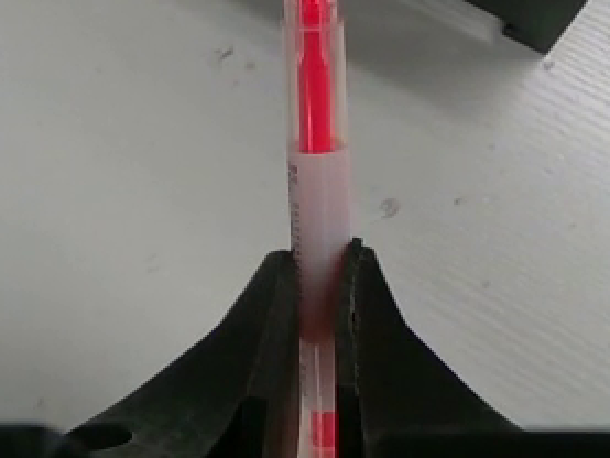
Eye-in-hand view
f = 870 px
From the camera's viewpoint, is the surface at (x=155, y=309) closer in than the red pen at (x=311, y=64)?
no
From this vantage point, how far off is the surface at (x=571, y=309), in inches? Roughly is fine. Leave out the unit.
13
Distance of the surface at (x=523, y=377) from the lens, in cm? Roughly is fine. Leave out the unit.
33
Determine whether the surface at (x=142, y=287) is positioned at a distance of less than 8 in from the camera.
no
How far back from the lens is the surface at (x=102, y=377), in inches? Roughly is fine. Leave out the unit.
14
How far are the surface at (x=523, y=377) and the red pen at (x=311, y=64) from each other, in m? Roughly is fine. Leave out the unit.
0.23
